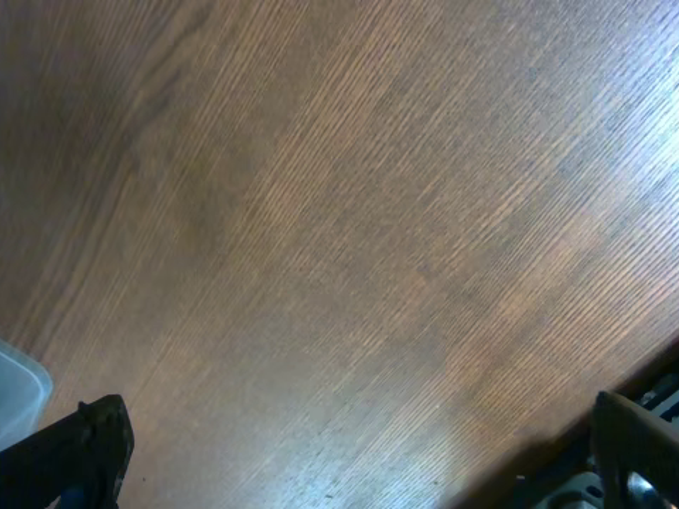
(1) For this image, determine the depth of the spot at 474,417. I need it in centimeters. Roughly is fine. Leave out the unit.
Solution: 30
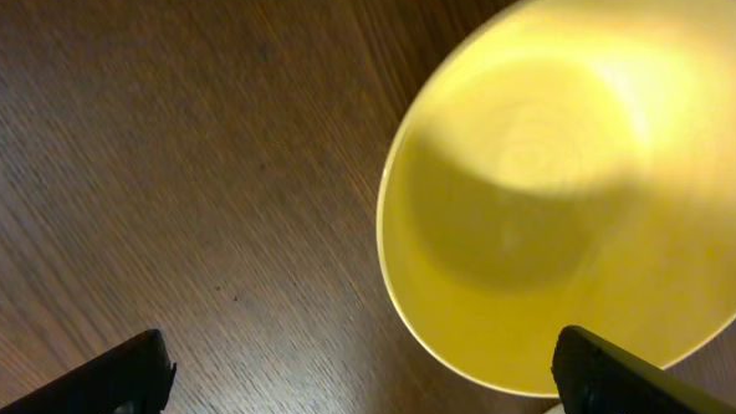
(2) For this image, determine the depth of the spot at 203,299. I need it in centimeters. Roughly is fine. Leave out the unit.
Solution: 16
